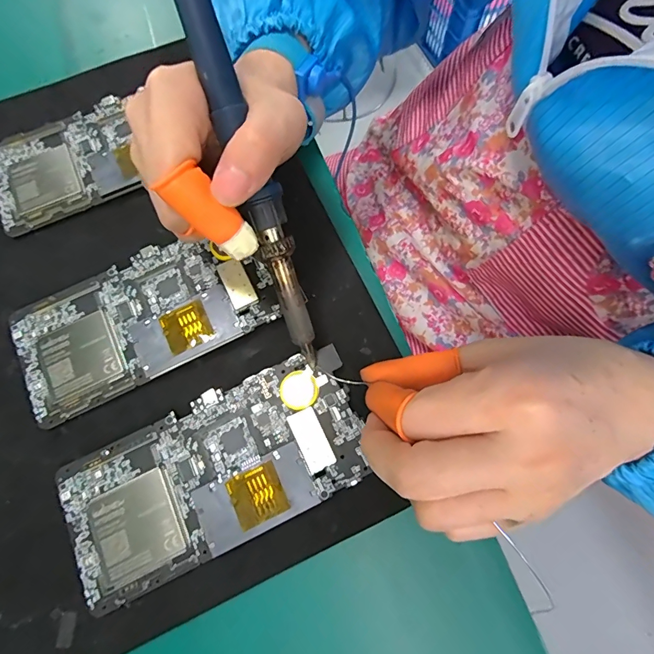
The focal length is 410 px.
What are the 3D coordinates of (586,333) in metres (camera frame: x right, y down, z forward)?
(0.188, 0.005, 0.295)

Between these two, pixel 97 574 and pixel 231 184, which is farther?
pixel 97 574

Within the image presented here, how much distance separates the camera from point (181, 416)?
0.709 ft

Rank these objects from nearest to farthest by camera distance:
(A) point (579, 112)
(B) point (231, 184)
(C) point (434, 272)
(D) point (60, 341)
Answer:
1. (B) point (231, 184)
2. (A) point (579, 112)
3. (D) point (60, 341)
4. (C) point (434, 272)

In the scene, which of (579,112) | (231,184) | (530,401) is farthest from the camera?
(579,112)

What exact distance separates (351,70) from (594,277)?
0.218 metres

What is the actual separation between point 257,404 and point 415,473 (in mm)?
99

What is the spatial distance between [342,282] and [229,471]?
12.1cm

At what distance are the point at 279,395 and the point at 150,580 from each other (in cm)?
10.4

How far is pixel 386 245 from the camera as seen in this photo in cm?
39.7

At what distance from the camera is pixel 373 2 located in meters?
0.274

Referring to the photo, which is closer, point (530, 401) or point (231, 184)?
point (530, 401)

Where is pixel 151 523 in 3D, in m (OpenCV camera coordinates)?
(-0.085, 0.095, 0.197)

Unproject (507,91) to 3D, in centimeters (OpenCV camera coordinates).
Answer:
(12.6, -16.5, 28.5)

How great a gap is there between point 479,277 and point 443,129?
4.97 inches

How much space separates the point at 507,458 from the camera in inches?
5.61

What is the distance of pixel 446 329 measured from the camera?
0.368 metres

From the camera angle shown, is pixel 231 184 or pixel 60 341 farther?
pixel 60 341

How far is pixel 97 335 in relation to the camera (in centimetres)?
22.8

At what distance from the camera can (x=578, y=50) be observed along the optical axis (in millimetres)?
195

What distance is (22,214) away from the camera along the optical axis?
250 mm

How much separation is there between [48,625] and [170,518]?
7.2 centimetres

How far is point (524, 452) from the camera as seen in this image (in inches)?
5.54
